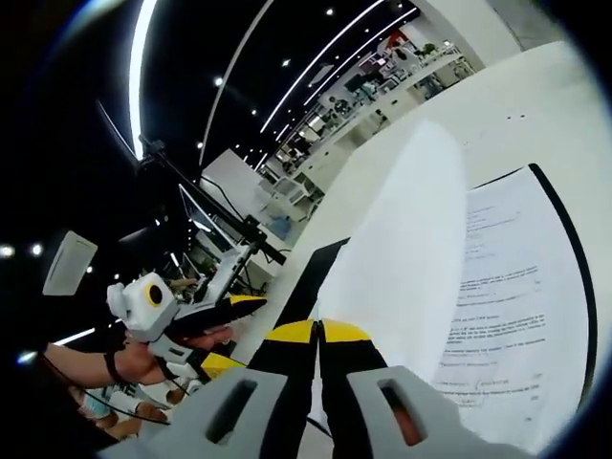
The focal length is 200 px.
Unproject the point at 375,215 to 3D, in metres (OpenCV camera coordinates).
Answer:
(0.123, -0.037, 0.391)

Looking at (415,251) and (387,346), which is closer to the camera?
(387,346)

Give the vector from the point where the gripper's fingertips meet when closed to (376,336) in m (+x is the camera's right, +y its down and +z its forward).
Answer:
(0.064, 0.049, 0.066)

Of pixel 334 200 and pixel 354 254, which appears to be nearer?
pixel 354 254

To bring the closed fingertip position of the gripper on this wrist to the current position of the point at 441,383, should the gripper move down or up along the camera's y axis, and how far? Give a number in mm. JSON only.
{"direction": "down", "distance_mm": 54}

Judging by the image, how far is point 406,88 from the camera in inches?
60.90

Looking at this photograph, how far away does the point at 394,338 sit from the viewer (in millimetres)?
172

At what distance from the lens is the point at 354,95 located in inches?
177.23

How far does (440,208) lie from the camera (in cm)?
23.8

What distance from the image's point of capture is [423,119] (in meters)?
0.547

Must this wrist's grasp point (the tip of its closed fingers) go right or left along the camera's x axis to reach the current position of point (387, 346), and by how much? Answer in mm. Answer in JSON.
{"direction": "right", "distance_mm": 70}

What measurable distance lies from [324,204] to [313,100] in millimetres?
5630

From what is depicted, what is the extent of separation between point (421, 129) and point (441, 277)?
530 millimetres

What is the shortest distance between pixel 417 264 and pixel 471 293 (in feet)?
0.279

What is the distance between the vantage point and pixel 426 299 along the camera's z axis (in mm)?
173

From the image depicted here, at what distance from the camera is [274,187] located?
338.2 centimetres

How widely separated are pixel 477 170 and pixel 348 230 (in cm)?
29.3

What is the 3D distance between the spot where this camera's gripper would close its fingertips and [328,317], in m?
0.167

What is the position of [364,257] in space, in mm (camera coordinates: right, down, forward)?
(82, 38, 316)

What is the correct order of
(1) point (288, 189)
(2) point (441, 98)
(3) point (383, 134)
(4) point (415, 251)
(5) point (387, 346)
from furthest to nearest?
1. (1) point (288, 189)
2. (3) point (383, 134)
3. (2) point (441, 98)
4. (4) point (415, 251)
5. (5) point (387, 346)

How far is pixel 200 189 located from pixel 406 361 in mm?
681

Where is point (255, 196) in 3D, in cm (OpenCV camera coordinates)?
(-129.6, -83.9, 434.8)

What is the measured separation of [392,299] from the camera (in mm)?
210

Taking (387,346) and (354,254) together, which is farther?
(354,254)

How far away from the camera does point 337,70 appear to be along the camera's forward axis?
4464 millimetres

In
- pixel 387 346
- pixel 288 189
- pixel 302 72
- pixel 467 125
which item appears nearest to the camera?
pixel 387 346

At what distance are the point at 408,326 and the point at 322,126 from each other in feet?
18.745
